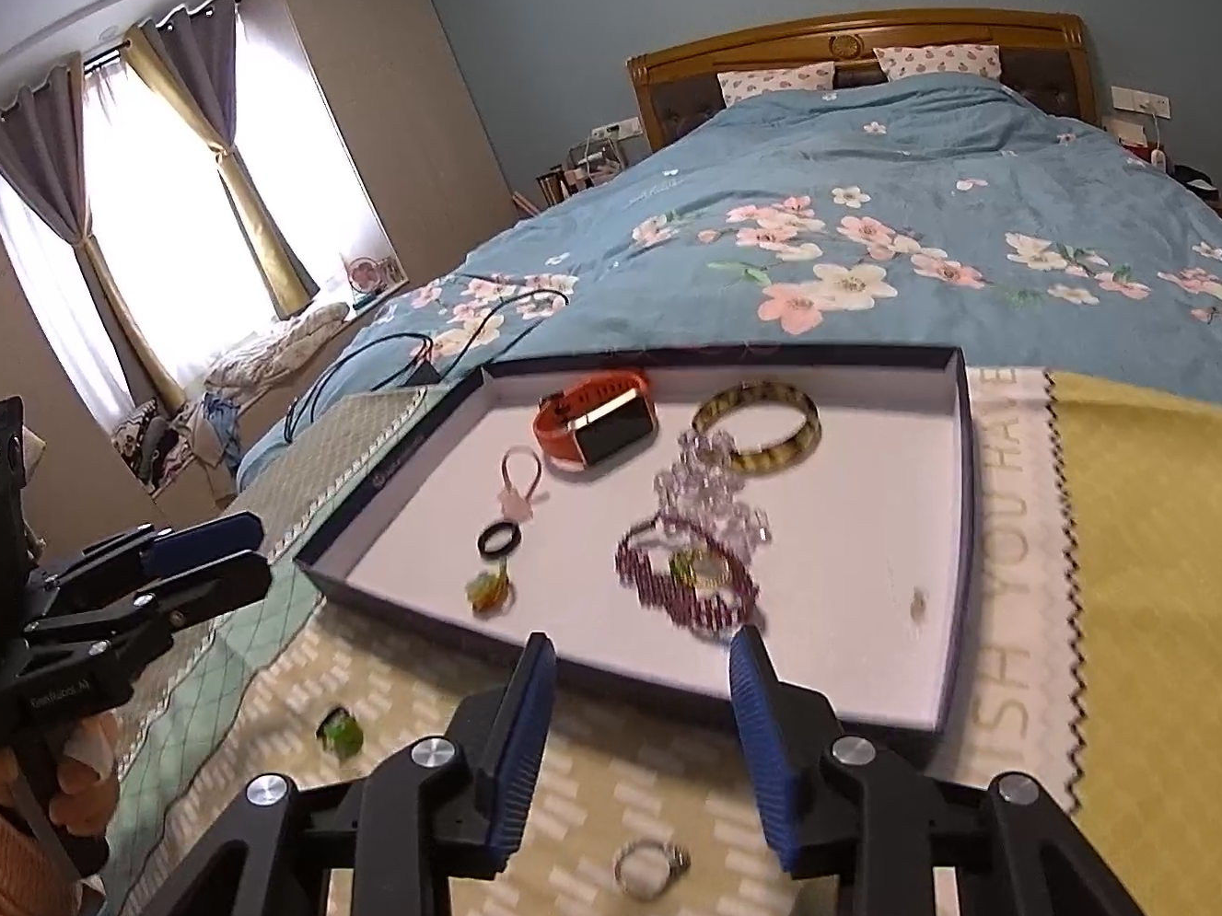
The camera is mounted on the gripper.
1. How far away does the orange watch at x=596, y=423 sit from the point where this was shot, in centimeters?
Estimated at 27.9 centimeters.
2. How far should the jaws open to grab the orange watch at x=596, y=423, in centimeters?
6.4 centimeters or so.
